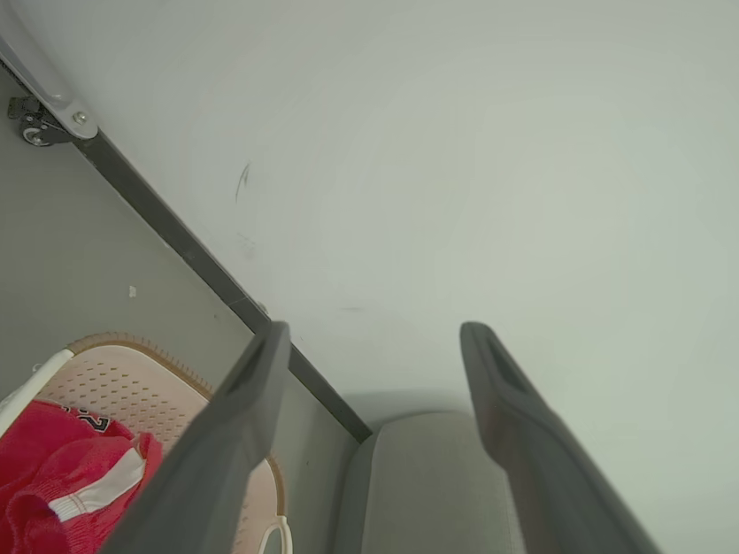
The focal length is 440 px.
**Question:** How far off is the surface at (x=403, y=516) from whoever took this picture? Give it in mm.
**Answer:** That's 648 mm.

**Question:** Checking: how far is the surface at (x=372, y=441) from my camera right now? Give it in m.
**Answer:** It's about 0.813 m away.

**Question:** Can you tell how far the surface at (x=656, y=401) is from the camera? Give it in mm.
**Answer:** 737 mm or so.

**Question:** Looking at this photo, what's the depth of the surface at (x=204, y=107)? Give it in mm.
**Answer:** Approximately 544 mm.

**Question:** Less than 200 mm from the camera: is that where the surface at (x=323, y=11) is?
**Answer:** No.

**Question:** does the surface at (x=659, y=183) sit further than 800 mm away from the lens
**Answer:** No.

